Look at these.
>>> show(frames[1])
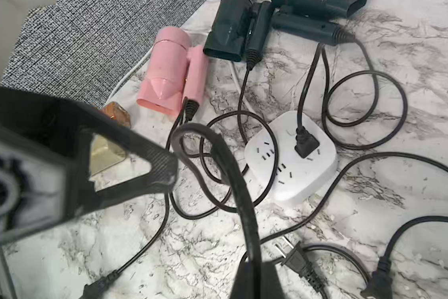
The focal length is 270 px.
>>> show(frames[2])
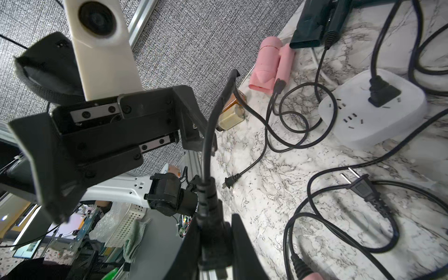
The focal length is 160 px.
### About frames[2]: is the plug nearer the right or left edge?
right

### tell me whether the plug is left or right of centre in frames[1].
left

